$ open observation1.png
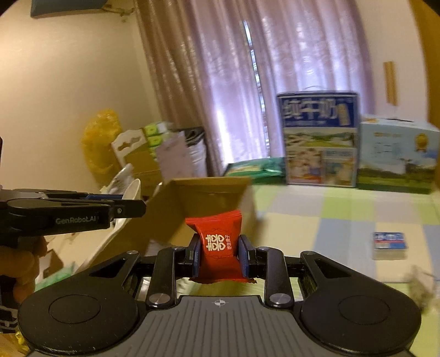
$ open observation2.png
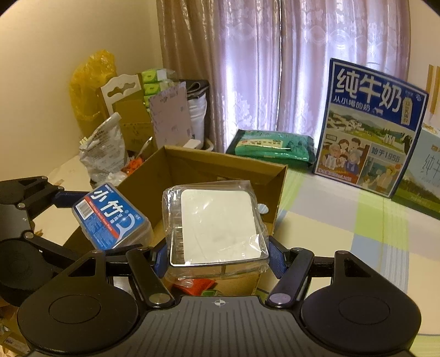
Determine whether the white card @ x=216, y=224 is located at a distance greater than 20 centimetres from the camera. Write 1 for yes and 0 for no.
0
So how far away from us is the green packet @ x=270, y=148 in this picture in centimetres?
48.1 centimetres
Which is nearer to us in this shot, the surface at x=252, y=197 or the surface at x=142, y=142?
the surface at x=252, y=197
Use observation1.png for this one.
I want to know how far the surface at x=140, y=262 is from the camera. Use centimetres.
8.6 centimetres
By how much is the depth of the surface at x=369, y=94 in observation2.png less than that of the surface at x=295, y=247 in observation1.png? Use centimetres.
12.1 centimetres
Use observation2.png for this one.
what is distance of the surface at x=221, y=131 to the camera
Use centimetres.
160.1 centimetres
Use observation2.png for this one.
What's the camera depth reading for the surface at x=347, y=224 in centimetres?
34.8 centimetres
